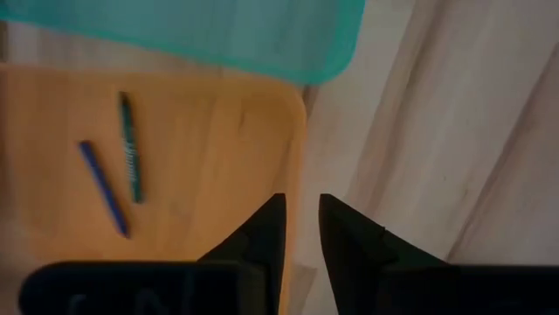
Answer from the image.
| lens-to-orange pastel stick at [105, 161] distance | Orange pastel stick not visible. |
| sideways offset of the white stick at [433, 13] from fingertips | White stick not visible. |
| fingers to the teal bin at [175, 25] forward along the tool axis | 4.5 inches. |
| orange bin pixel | [210, 139] |
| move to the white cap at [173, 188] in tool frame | Not visible. |
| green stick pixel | [129, 161] |
